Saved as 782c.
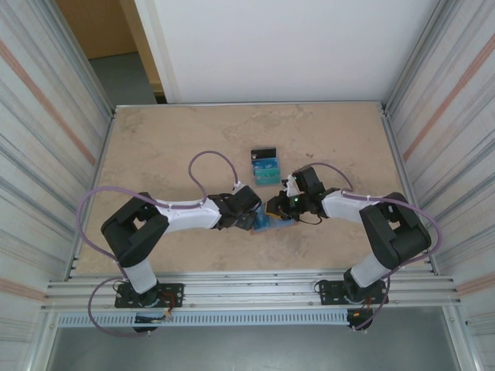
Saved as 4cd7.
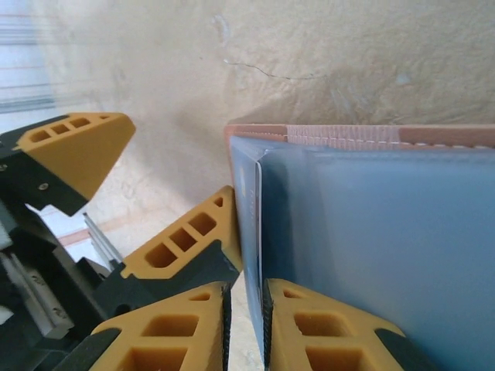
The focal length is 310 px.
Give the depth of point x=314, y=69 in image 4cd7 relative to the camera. 10.1 centimetres, roughly.
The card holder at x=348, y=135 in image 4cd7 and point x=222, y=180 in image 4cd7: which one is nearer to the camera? The card holder at x=348, y=135 in image 4cd7, I think.
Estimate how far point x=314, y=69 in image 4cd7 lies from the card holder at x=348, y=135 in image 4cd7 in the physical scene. Estimated: 2.7 centimetres.
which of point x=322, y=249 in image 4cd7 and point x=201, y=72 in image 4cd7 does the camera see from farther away point x=201, y=72 in image 4cd7
